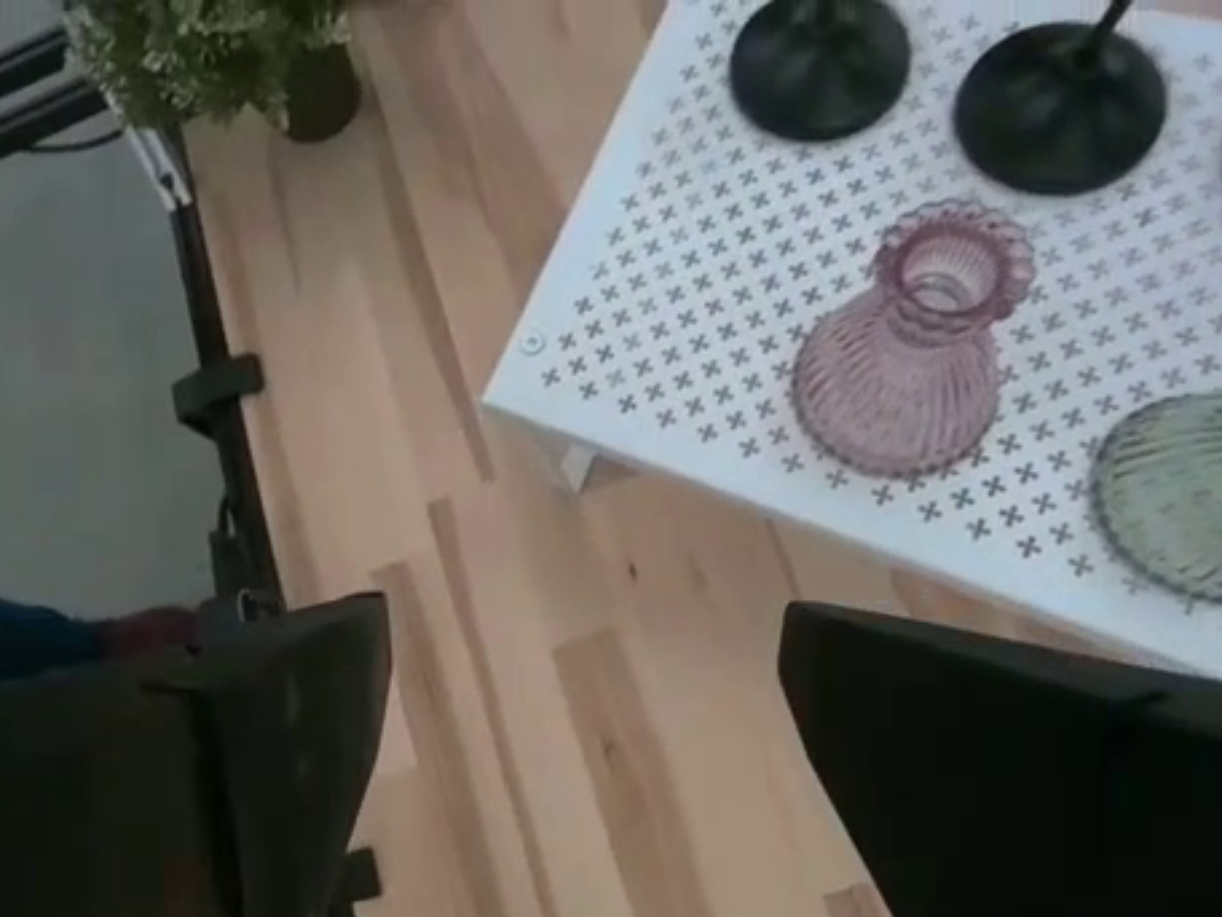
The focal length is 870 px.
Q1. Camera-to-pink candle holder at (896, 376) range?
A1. Around 272 millimeters.

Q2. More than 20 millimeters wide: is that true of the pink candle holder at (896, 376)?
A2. Yes.

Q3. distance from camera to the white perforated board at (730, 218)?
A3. Around 343 millimeters.

